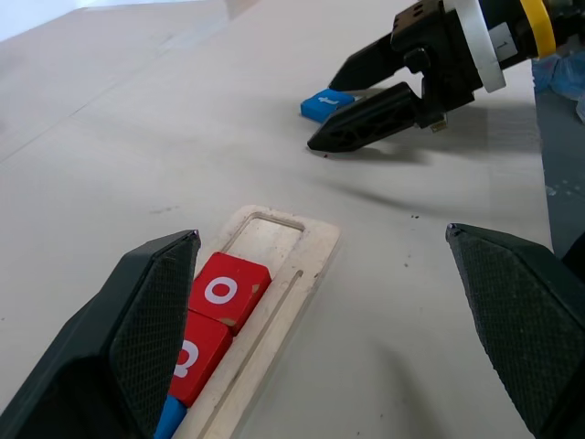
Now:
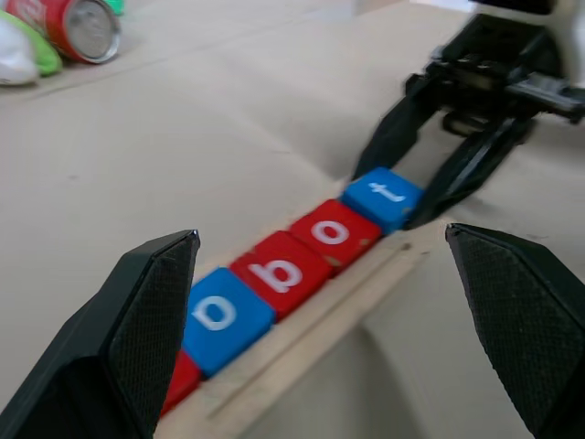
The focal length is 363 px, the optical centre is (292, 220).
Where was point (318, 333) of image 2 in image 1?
[230, 401]
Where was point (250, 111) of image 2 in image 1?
[129, 174]
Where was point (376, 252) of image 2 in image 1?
[271, 293]
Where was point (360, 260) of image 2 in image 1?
[257, 306]
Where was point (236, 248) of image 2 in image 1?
hidden
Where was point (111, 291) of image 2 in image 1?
on the gripper
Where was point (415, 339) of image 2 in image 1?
[322, 369]
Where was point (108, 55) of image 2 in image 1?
out of view
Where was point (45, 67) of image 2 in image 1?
out of view
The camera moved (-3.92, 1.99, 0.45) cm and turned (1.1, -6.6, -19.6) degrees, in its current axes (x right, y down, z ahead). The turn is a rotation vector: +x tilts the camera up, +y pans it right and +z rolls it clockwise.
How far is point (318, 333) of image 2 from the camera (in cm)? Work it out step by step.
In image 1: (230, 401)
Lens distortion: small
Corrected for the turn = (230, 401) rotated by (-1.1, 6.6, 19.6) degrees = (214, 382)
Parallax in x = 214 - 318 = -104 px
Pixels from centre = 214 - 292 = -78 px
Depth = (focal length · move right - pixels from centre · move ahead) / parallax = (363 · (-3.92) - (-78) · 0.45) / (-104) = (-1422.96 - (-35.1)) / (-104) = -1387.86 / (-104) = 13.3 cm
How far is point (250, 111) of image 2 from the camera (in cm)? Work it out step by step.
In image 1: (129, 174)
Lens distortion: small
Corrected for the turn = (129, 174) rotated by (-1.1, 6.6, 19.6) degrees = (199, 140)
Parallax in x = 199 - 250 = -51 px
Pixels from centre = 199 - 292 = -93 px
Depth = (focal length · move right - pixels from centre · move ahead) / parallax = (363 · (-3.92) - (-93) · 0.45) / (-51) = (-1422.96 - (-41.85)) / (-51) = -1381.11 / (-51) = 27.1 cm
